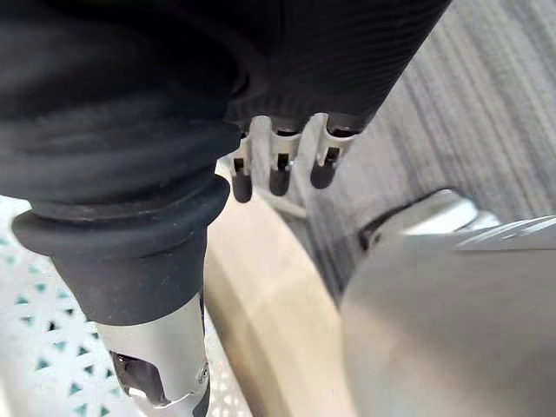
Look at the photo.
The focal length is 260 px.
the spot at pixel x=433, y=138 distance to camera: 20in
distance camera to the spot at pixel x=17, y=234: 2in
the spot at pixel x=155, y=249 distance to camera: 2in
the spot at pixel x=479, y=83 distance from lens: 20in
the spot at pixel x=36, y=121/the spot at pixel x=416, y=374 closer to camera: the spot at pixel x=36, y=121
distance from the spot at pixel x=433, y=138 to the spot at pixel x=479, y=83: 5in
